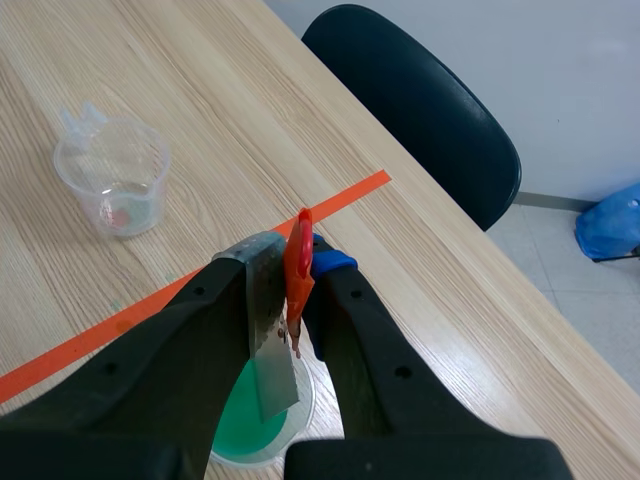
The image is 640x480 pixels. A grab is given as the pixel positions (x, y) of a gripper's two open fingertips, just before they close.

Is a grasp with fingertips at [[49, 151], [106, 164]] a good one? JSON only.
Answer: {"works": true}

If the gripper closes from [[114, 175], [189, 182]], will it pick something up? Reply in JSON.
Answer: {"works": true}

